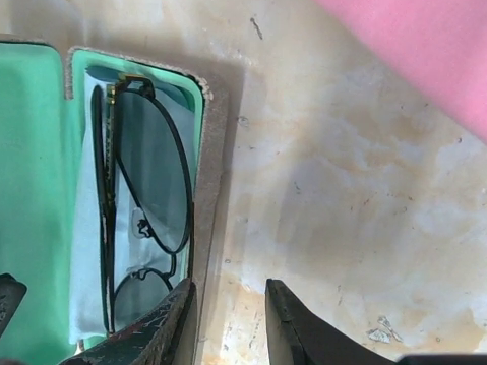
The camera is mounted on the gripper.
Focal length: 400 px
fingertip-to-pink cloth near <483, 48> lateral offset:
5.9 centimetres to the right.
gripper advance to level with the pink cloth near <483, 48>:
1.0 centimetres.
